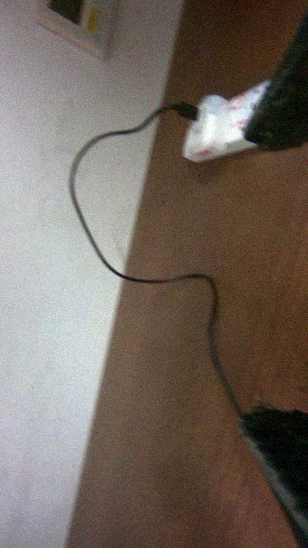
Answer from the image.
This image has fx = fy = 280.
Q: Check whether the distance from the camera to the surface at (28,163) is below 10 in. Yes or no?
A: No
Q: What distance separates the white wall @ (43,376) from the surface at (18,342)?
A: Approximately 3.7 in
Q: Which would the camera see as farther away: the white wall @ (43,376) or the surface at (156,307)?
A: The white wall @ (43,376)
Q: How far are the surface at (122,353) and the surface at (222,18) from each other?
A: Approximately 24.7 in
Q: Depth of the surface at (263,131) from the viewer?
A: Approximately 3.4 in
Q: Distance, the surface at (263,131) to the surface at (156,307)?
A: Approximately 16.4 in
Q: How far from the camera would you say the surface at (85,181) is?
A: Approximately 22.6 in
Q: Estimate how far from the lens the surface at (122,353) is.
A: Approximately 22.8 in
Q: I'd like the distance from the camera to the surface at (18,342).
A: Approximately 22.1 in
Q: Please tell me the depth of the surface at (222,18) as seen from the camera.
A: Approximately 18.1 in
